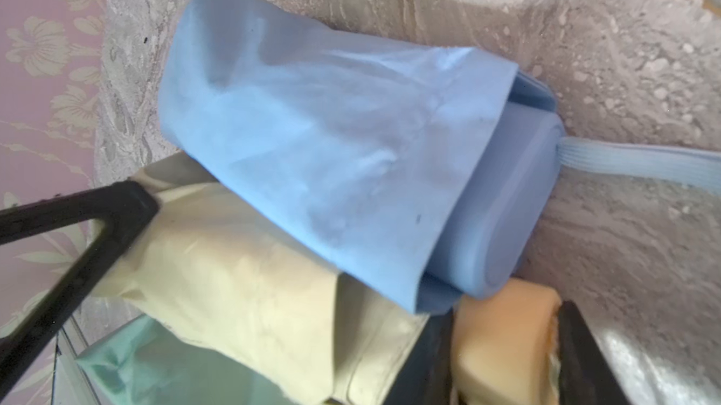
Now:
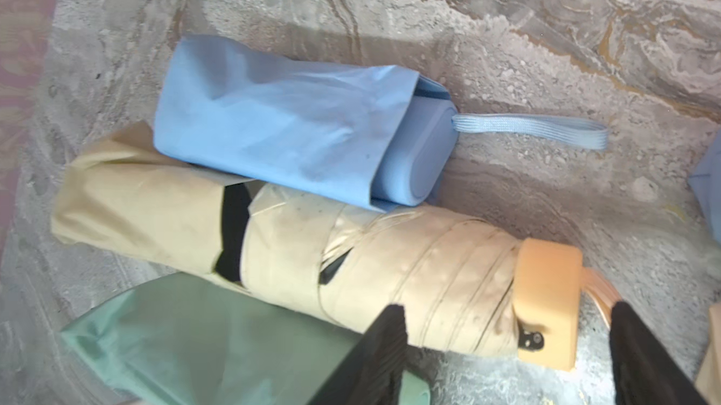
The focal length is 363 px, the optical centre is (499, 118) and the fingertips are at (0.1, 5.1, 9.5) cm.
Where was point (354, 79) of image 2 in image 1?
[407, 67]
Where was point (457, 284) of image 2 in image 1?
out of view
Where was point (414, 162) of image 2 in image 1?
[495, 225]
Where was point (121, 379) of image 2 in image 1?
out of view
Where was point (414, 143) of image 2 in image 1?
[497, 192]
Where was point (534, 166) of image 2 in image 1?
[700, 235]
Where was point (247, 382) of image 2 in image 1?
out of view
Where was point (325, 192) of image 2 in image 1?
[343, 266]
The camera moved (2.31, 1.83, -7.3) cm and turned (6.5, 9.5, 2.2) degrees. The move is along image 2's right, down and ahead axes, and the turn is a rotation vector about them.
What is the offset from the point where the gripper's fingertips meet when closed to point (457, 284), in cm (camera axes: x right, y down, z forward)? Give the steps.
In image 1: out of view, so can't triangulate
Estimated depth ≈ 13.9 cm
Right of the camera ≈ -1.6 cm
Down from the camera ≈ 5.9 cm
Offset = (right, down, depth) - fingertips = (-1.6, 5.9, 13.9) - (0.1, 5.1, 9.5) = (-1.7, 0.8, 4.4) cm
Between the fingers? no
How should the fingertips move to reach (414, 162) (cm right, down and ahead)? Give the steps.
In image 1: (495, 225)
Lens distortion: small
Without the rotation = (495, 225) rotated by (-6.5, -9.5, -2.2) degrees = (438, 275)
Parallax in y = 275 - 162 = 113 px
Pixels from centre = 275 - 118 = 157 px
Depth = (focal length * move down - pixels from centre * move ahead) / parallax = (363 * 1.83 - 157 * (-7.3)) / 113 = (664.29 - (-1146.1)) / 113 = 1810.39 / 113 = 16.0 cm
Right of the camera = (x - centre x) * depth / focal length = (414 - 499) * 16.0 / 363 = -3.7 cm
Down from the camera = (y - centre y) * depth / focal length = (162 - 118) * 16.0 / 363 = 1.9 cm
Offset = (right, down, depth) - fingertips = (-3.7, 1.9, 16.0) - (0.1, 5.1, 9.5) = (-3.8, -3.2, 6.5) cm
Between the fingers? no
